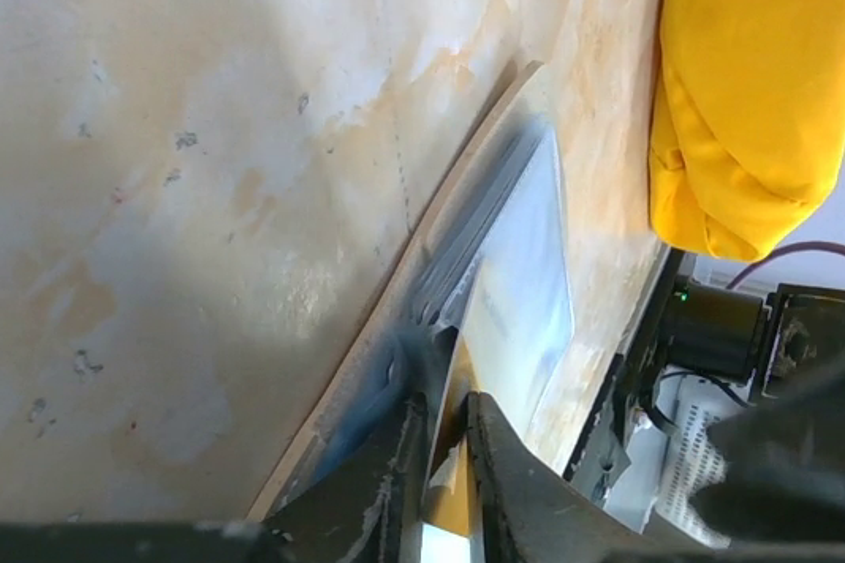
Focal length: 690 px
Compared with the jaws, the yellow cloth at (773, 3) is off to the right.
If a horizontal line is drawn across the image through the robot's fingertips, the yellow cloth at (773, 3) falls above it.
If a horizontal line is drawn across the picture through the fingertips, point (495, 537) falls below it.
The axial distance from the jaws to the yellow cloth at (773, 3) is 7 inches.
